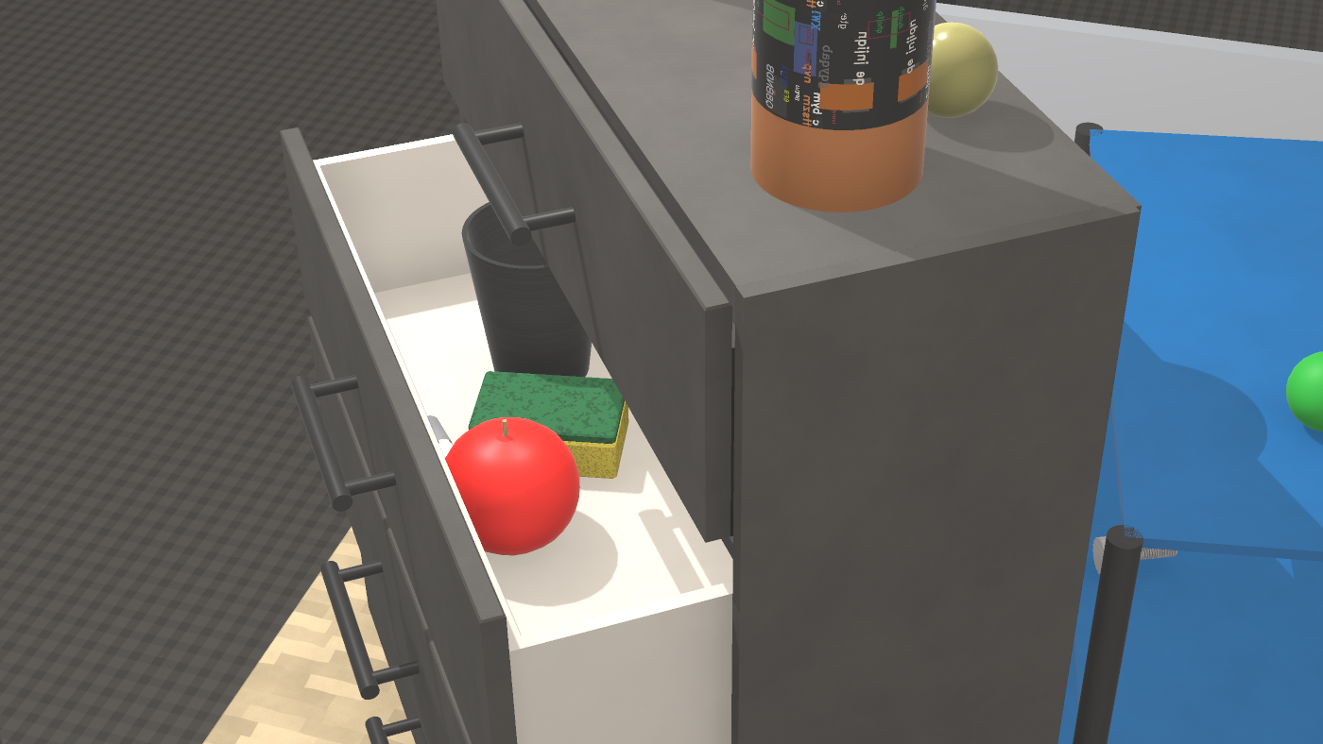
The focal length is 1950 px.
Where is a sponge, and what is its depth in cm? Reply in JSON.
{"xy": [564, 412], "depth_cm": 111.9}
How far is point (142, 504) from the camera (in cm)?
252.5
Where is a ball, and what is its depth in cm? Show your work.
Location: (960, 70)
Edge pixels: (960, 116), (967, 25)
Size in the image = sqrt((967 - 960)^2 + (116 - 25)^2) = 91 px
True size ≈ 4.0 cm
Distance = focal length * true size / size in the image = 1950 * 4.0 / 91 = 85.7 cm
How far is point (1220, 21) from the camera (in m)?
3.576
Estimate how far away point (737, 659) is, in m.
0.902
